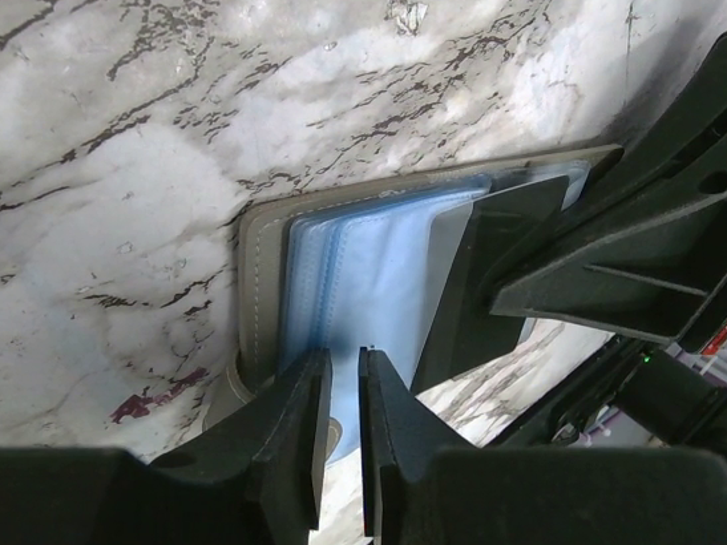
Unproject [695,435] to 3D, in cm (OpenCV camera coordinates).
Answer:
(24.7, 12.1, 37.8)

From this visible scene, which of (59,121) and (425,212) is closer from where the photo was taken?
(59,121)

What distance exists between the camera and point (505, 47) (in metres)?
0.14

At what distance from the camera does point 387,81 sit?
12.6 centimetres

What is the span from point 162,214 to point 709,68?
18.9 cm

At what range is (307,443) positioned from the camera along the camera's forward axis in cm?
10.1

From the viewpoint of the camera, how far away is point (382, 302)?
0.497ft

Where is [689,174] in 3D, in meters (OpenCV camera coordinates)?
(0.108, -0.032, 0.173)

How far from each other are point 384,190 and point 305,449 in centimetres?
7.6

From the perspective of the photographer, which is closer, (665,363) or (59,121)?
(59,121)

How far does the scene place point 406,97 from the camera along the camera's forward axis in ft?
0.43

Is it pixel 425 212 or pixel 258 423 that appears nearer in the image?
pixel 258 423

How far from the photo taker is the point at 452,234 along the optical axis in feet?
0.52

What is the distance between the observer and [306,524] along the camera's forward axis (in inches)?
3.97

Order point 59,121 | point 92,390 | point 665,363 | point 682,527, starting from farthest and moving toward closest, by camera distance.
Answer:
1. point 665,363
2. point 92,390
3. point 59,121
4. point 682,527

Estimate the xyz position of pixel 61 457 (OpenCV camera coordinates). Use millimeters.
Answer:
(-19, 12, 33)

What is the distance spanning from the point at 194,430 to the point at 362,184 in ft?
0.28

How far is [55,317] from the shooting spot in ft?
0.34

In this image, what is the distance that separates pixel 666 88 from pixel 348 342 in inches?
6.94

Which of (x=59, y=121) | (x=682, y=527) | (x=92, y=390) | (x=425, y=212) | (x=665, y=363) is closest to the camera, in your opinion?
(x=682, y=527)

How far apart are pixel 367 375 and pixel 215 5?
80 millimetres

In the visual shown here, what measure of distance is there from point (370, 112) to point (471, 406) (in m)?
0.19

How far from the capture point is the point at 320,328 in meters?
0.14
